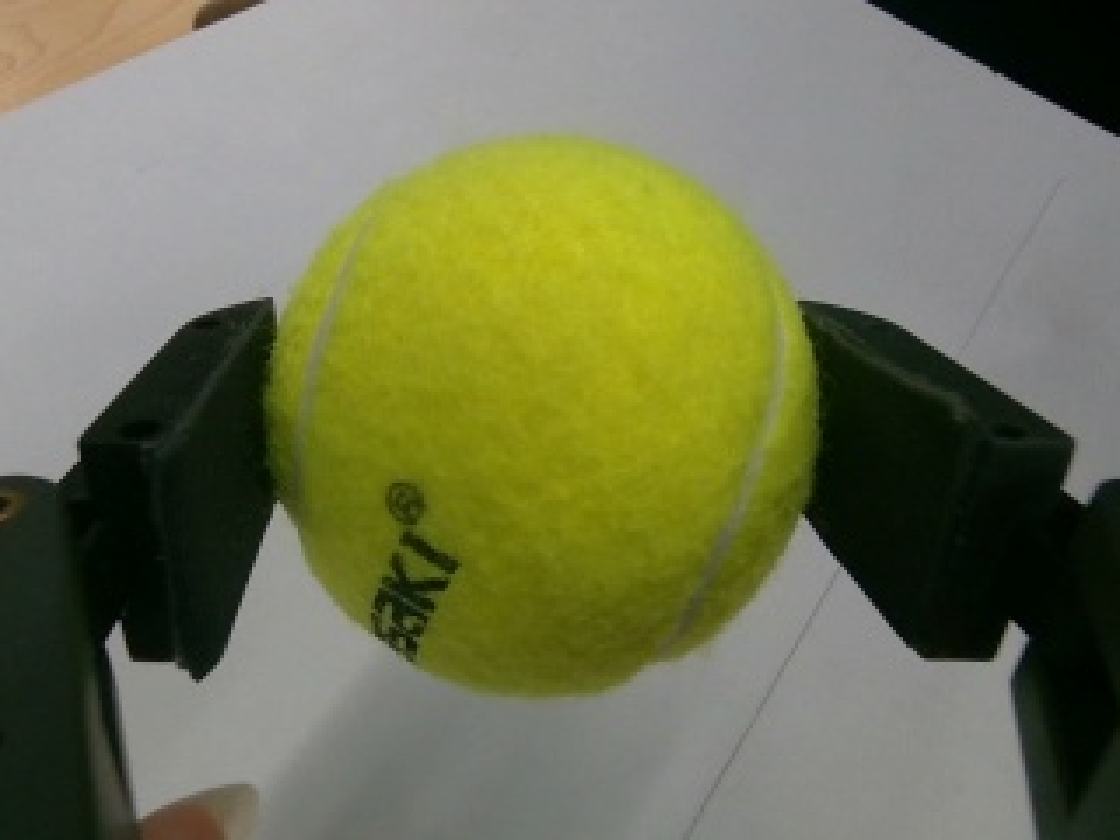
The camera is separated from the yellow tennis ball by 2.4 inches.
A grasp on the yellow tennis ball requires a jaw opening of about 2.1 inches.
